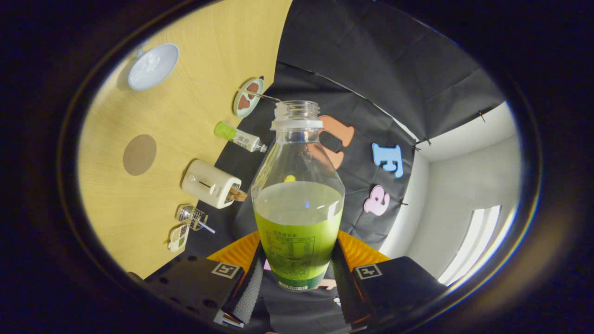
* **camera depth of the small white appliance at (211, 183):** 45 centimeters.
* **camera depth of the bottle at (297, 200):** 8 centimeters.
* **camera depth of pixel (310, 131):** 9 centimeters.
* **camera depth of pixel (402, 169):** 106 centimeters.
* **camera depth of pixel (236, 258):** 8 centimeters.
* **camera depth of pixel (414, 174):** 127 centimeters.
